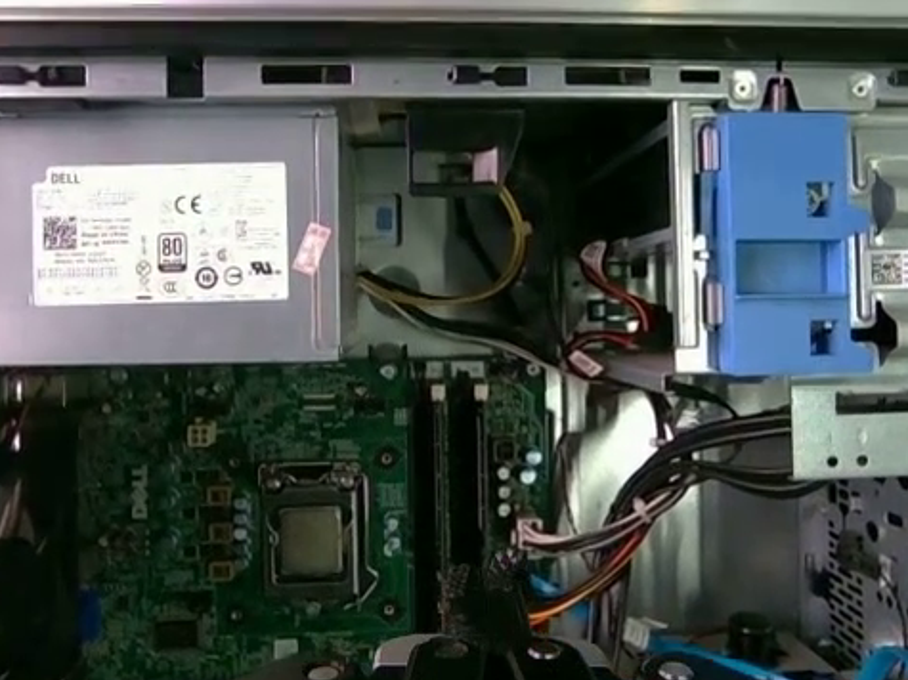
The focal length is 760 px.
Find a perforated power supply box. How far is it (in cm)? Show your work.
Location: (125, 233)
Edges: (132, 107), (132, 361)
Apparent size = 361 − 107 = 254 px
True size ≈ 7.8 cm
Distance from the camera = focal length × true size / apparent size = 760 × 7.8 / 254 = 23.3 cm
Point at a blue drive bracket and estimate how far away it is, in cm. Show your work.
Location: (778, 216)
Edges: (779, 112), (793, 376)
Apparent size = √((793 − 779)² + (376 − 112)²) = 264 px
True size ≈ 8.1 cm
Distance from the camera = focal length × true size / apparent size = 760 × 8.1 / 264 = 23.3 cm
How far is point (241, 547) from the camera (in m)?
0.365
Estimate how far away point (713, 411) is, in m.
0.337
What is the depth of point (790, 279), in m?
0.237
